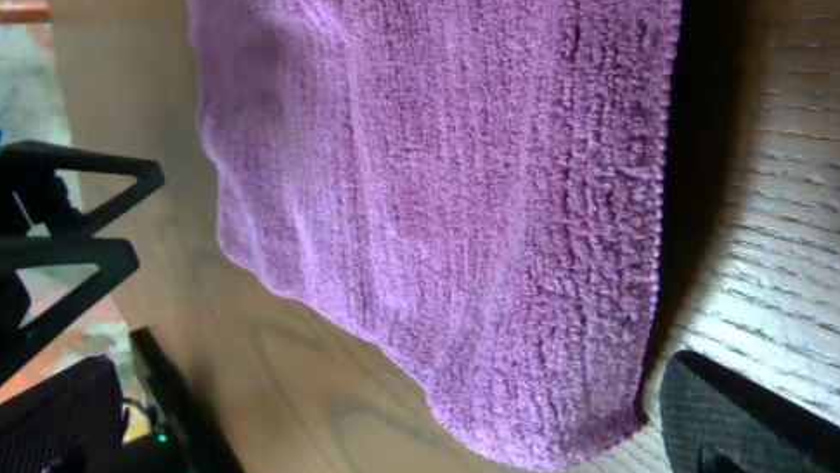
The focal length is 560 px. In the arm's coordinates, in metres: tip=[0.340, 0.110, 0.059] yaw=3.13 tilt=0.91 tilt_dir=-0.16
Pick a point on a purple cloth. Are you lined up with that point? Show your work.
Purple cloth: at (433, 19)
Going straight down, the gripper lands at: (541, 315)
Offset right in the picture ≈ -0.068 m
Offset up in the picture ≈ 0.059 m
Picture right, in the arm's axes = (cos(yaw), sin(yaw)) = (cos(3.13), sin(3.13)) = (-1.000, 0.012)
Picture up, in the arm's axes = (-sin(yaw), cos(yaw)) = (-0.012, -1.000)
Move = offset right × picture right + offset up × picture up = -0.068 × (-1.000, 0.012) + 0.059 × (-0.012, -1.000) = (0.067, -0.060) m
New position = tip + move = (0.340, 0.110) + (0.067, -0.060) = (0.407, 0.050) m
Length of the move = √(0.067² + (-0.060)²) = 0.090 m
Lined up (within 0.02 m)? 0.090 ≥ 0.02, so no
